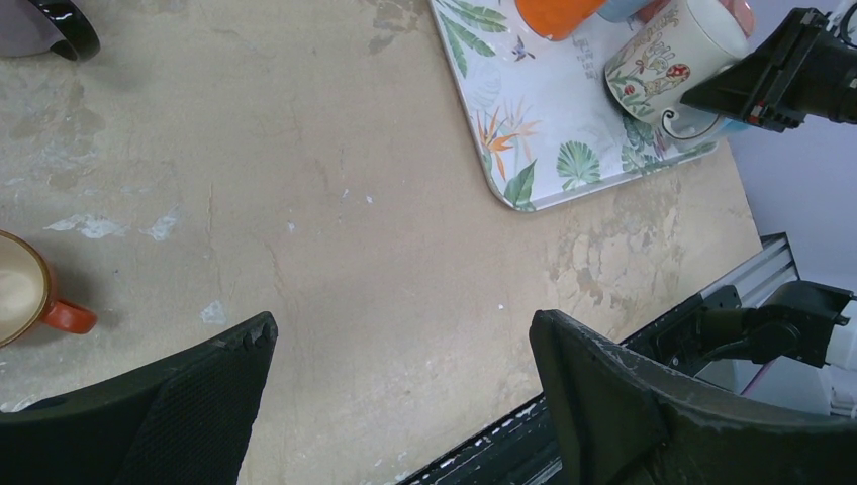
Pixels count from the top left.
Sideways distance, fingertips to the handle at <70, 317> (cm)? Format: JSON Count left as positive. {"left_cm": 18.8}
Which direction, left or right, aligns the end effector with the leaf-print tray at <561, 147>? Format: JSON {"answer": "right"}
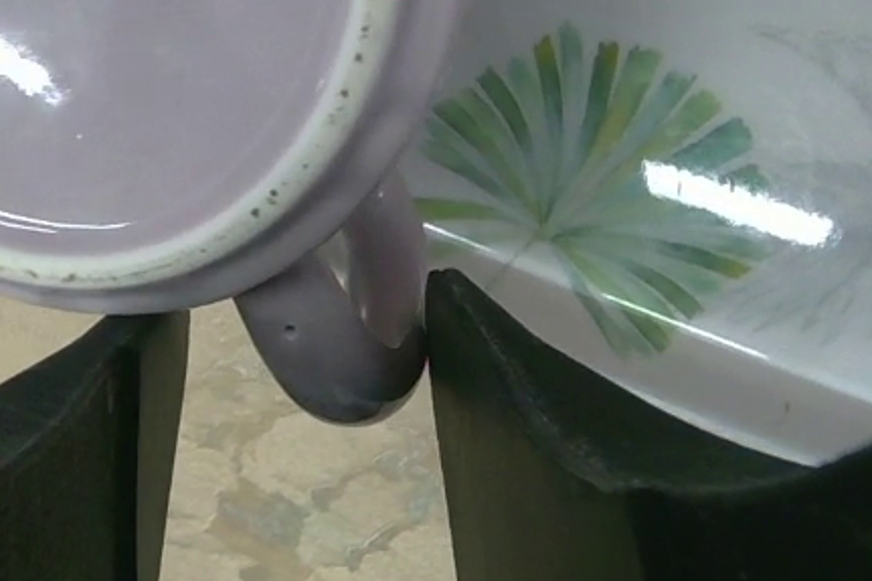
Sideways distance, fingertips to the leaf-print tray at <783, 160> (cm)? Format: JSON Use signs: + is left. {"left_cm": -9.2}
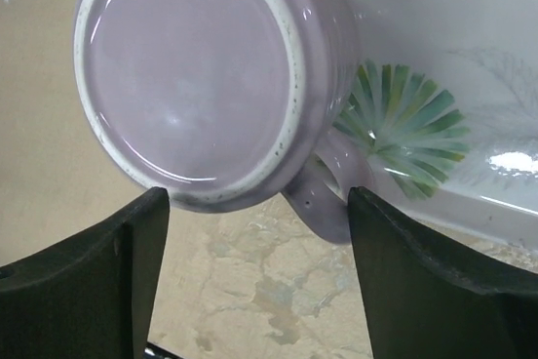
Sideways distance, fingertips to the lilac mug (cm)? Format: JSON Use signs: + is left. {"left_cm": 1.2}
